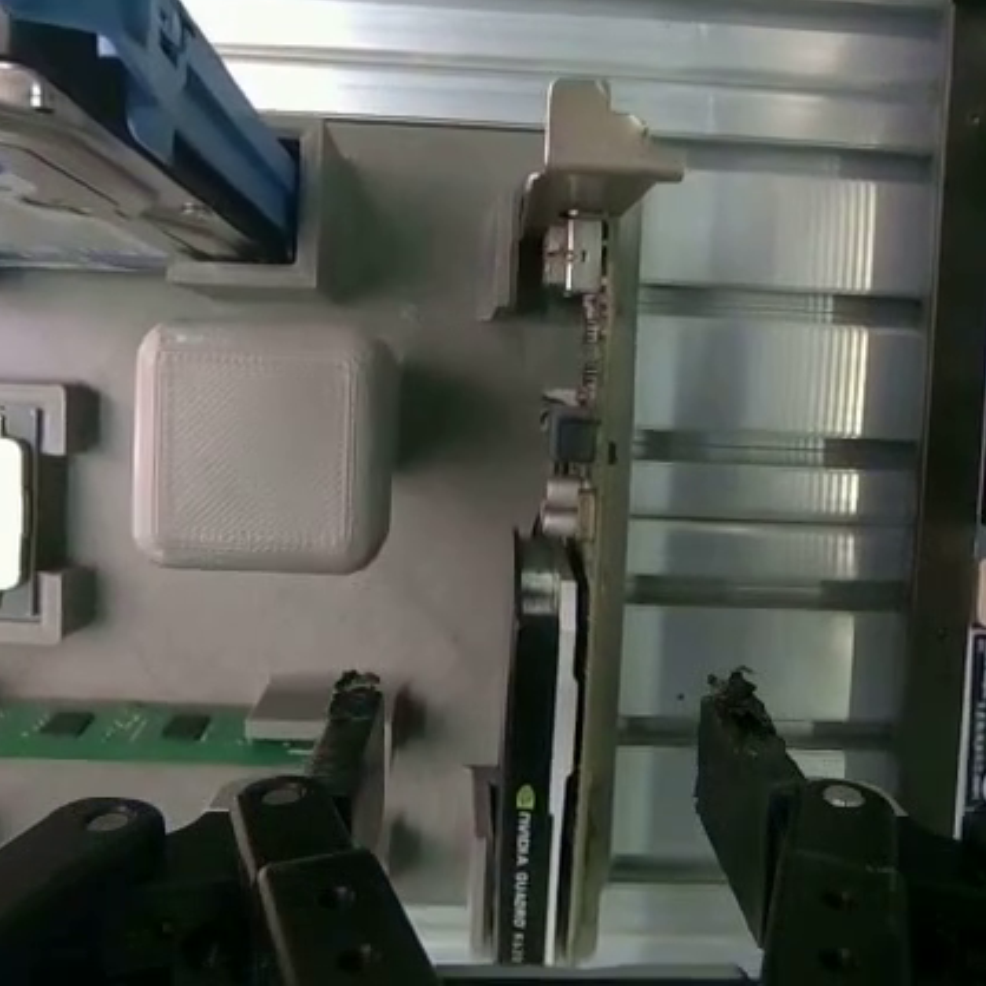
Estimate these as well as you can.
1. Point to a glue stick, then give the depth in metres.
can't see any glue stick
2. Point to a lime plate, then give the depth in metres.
no lime plate in view
